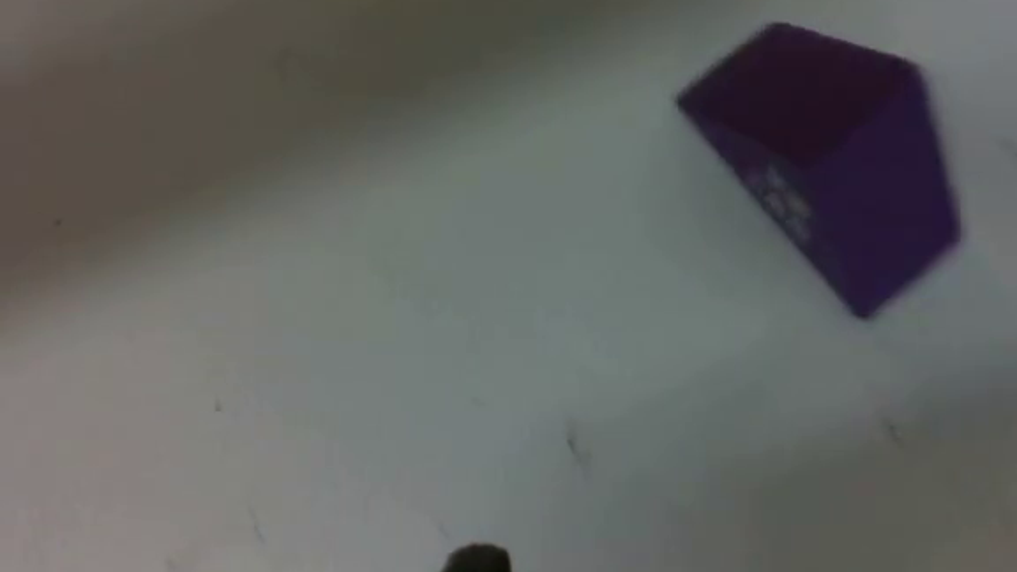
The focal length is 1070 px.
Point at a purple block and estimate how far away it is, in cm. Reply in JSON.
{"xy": [818, 120], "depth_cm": 20.2}
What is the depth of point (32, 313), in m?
0.206
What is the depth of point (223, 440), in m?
0.205
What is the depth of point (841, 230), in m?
0.205
